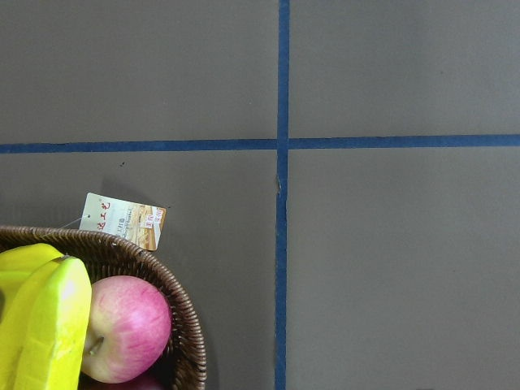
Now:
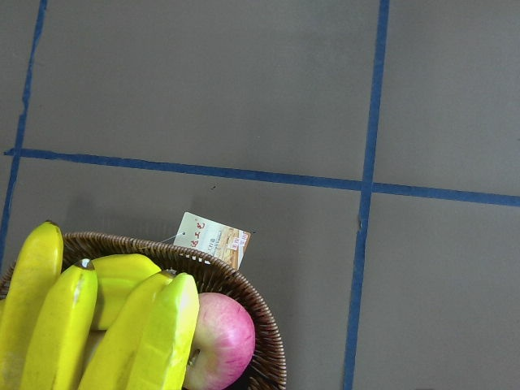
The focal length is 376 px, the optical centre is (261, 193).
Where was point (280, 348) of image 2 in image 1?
[196, 326]
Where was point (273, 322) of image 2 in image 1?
[186, 300]
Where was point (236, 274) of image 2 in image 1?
[143, 253]
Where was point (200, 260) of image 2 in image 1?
[105, 242]
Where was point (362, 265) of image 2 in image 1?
[285, 229]
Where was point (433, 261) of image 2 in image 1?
[359, 216]
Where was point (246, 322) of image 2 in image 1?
[153, 303]
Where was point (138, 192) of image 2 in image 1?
[45, 177]
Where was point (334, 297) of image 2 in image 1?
[259, 267]
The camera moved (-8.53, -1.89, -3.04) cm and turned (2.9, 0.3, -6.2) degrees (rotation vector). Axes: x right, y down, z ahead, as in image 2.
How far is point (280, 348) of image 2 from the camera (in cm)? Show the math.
Match in image 1: (196, 326)
Lens distortion: small
Without the rotation = (196, 326) rotated by (-2.9, -0.3, 6.2) degrees = (177, 340)
Parallax in x = 177 − 280 = -103 px
Pixels from centre = 177 − 261 = -84 px
Depth = (focal length × move right − pixels from centre × move ahead) / parallax = (376 × (-8.53) − (-84) × (-3.04)) / (-103) = (-3207.28 − 255.36) / (-103) = -3462.64 / (-103) = 33.6 cm
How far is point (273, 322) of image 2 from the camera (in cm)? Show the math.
Match in image 1: (186, 300)
Lens distortion: small
Without the rotation = (186, 300) rotated by (-2.9, -0.3, 6.2) degrees = (170, 312)
Parallax in x = 170 − 273 = -103 px
Pixels from centre = 170 − 261 = -91 px
Depth = (focal length × move right − pixels from centre × move ahead) / parallax = (376 × (-8.53) − (-91) × (-3.04)) / (-103) = (-3207.28 − 276.64) / (-103) = -3483.92 / (-103) = 33.8 cm
